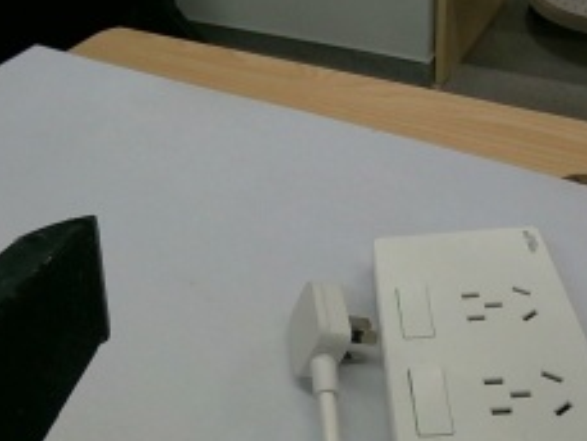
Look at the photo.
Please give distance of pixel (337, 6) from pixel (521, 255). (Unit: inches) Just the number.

56.9

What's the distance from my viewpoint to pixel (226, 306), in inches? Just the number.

12.0

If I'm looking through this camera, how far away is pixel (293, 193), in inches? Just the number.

14.3

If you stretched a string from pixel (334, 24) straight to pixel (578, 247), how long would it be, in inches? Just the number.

56.8

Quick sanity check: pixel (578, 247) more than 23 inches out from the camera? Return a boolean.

false

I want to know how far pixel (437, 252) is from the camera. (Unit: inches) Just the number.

11.0

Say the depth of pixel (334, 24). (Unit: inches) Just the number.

63.7

